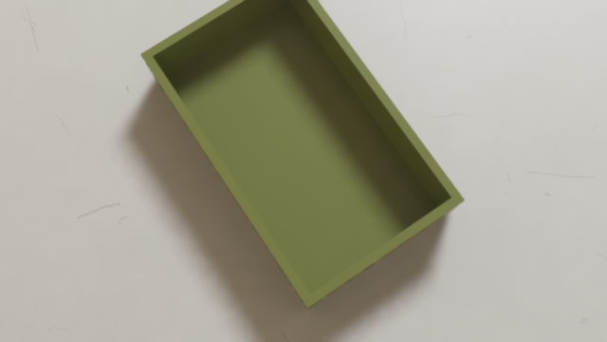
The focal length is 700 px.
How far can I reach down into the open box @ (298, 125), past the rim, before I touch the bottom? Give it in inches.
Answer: 1.1 inches
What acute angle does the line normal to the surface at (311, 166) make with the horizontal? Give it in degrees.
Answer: 90°
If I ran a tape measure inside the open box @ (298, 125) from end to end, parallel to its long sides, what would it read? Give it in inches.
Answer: 5.2 inches
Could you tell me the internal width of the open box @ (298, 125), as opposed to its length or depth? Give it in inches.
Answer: 3.0 inches
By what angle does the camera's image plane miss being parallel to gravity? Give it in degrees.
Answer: 77°
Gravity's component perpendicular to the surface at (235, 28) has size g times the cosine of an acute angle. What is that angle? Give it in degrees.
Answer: 89°
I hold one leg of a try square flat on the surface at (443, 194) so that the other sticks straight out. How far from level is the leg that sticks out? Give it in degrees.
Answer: 1°
